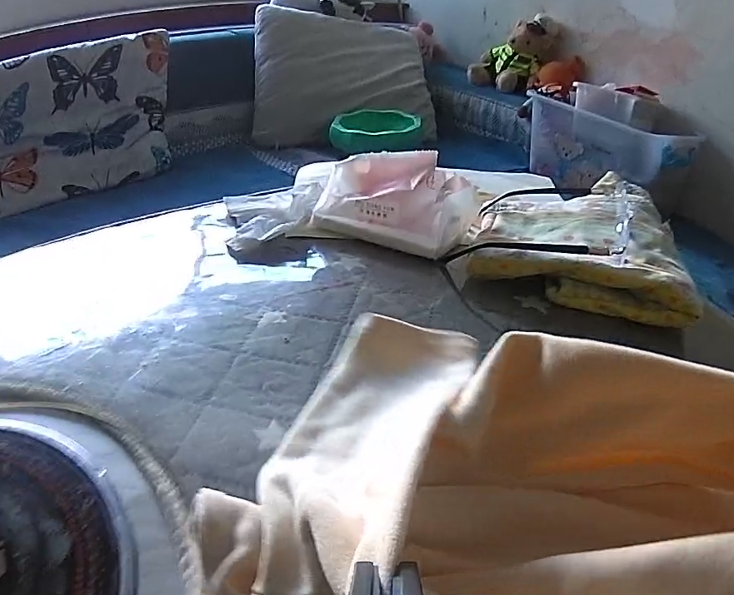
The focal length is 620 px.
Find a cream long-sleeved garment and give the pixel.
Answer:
(589, 474)

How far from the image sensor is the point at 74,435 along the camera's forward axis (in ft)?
1.012

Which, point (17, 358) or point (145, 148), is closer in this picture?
point (17, 358)

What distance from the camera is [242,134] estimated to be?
1.903 meters

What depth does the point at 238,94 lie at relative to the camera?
74.24 inches

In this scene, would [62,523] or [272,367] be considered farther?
[272,367]

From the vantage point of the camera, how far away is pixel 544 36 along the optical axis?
184.1 centimetres

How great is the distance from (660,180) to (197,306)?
136.0cm

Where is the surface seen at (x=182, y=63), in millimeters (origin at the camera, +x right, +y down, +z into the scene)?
(-555, -734, 1743)

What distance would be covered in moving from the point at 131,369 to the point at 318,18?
5.936ft

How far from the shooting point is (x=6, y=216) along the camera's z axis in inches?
56.76

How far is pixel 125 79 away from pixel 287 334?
152.0 cm

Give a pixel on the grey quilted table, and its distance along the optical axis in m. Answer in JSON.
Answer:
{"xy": [214, 341], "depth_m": 0.389}

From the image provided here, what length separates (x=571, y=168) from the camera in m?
1.586

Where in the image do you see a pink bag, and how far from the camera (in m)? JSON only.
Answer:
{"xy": [389, 204], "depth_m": 0.502}

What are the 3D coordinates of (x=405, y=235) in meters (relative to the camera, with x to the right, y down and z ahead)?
(0.030, -0.051, 0.499)

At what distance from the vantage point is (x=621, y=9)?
1.617 meters

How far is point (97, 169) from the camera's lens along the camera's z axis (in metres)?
1.574

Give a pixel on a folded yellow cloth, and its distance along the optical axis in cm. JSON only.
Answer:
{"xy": [597, 250], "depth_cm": 46.0}

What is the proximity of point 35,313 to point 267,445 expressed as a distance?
0.767ft

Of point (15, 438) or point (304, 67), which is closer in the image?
point (15, 438)
